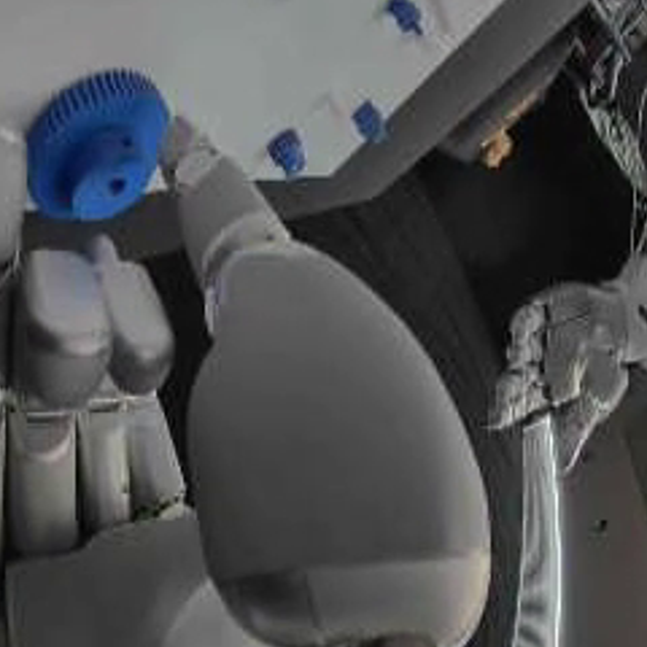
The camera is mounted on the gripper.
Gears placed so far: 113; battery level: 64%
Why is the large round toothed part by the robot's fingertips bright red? It isn't red; the large round toothed part is blue.
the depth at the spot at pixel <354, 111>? 27.4 cm
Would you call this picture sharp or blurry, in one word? Blurry
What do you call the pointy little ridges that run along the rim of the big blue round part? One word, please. Teeth
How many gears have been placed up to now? So far, 113 gears have been placed.
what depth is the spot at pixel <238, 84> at 15.2 cm
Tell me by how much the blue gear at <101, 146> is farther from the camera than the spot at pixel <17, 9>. 4.5 cm
